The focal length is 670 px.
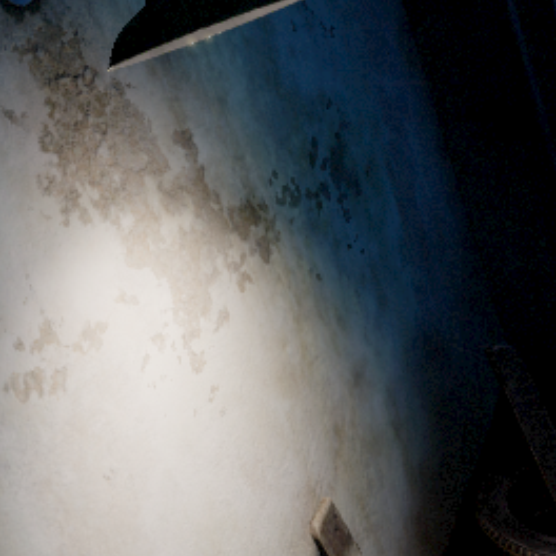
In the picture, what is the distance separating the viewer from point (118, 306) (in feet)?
5.89

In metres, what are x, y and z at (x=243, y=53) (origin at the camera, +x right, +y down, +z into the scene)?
(-0.13, -0.85, 2.48)

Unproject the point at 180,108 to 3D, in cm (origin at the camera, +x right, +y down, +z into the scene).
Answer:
(-32, -55, 211)

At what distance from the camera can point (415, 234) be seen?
3.73 meters

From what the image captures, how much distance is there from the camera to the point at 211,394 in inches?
83.1

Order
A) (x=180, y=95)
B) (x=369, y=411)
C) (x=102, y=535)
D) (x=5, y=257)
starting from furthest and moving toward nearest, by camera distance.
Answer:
(x=369, y=411) > (x=180, y=95) > (x=102, y=535) > (x=5, y=257)

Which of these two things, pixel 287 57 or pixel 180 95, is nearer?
pixel 180 95

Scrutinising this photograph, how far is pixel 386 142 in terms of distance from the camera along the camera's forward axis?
11.7 ft

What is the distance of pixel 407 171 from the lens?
376 centimetres

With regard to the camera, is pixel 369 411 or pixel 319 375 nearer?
pixel 319 375

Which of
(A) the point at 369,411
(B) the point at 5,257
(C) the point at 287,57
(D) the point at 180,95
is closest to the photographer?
(B) the point at 5,257

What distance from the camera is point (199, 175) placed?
2.17 metres

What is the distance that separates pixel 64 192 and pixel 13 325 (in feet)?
1.22

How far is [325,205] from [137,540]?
1.58m

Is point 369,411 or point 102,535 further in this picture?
point 369,411

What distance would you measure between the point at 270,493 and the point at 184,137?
1175mm

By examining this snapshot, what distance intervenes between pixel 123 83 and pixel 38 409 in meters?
0.95

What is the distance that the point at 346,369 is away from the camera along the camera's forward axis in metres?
2.88

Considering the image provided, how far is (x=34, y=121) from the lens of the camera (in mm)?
1584

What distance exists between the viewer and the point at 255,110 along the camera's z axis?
8.25 feet

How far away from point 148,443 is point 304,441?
819 mm

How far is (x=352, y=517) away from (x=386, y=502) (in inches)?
11.9

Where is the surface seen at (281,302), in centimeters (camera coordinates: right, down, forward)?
(-1, 8, 251)
